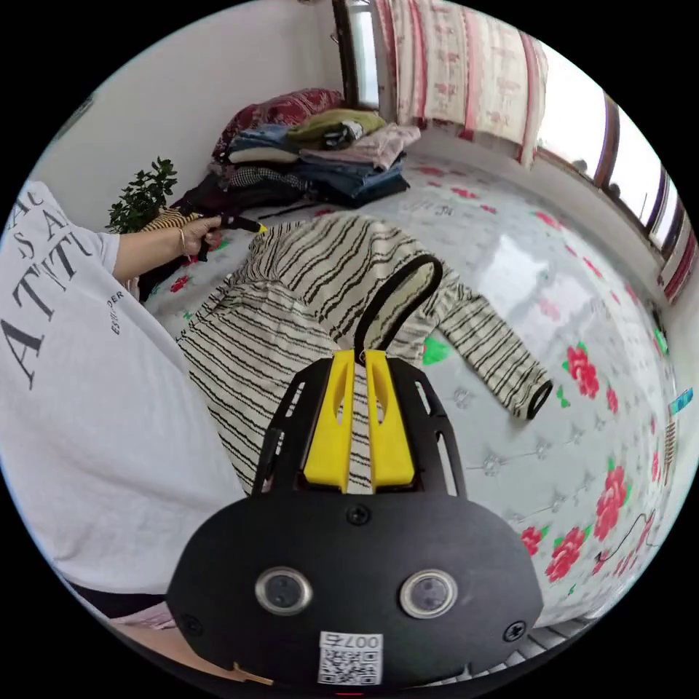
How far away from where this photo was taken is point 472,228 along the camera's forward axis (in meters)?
0.687

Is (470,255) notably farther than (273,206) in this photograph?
No

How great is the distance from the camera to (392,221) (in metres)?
0.716

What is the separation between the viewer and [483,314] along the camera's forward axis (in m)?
0.461

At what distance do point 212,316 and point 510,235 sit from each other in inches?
48.41

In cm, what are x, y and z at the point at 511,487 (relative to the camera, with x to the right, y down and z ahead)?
(31.1, 25.4, 27.3)

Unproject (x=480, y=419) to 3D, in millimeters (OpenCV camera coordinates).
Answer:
(255, 125, 344)

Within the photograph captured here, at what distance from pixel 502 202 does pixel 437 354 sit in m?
1.345

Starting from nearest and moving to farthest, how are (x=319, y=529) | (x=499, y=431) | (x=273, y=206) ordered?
(x=319, y=529), (x=499, y=431), (x=273, y=206)

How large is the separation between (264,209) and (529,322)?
127.8 cm

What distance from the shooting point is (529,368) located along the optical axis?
0.370 metres

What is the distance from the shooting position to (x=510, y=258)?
0.587 m

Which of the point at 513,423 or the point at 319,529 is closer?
the point at 319,529

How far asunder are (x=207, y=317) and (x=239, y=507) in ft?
2.072

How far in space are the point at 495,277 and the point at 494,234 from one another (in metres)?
0.350

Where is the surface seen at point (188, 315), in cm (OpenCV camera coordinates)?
(-53.6, -13.3, 54.8)

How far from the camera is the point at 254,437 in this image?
35.3 cm

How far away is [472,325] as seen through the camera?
446 mm

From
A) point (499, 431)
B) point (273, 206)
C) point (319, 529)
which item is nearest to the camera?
point (319, 529)

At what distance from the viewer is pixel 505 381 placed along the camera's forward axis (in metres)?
0.369

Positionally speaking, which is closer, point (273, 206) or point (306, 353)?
point (306, 353)

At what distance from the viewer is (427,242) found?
2.072 ft

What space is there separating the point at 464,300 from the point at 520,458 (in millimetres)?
399
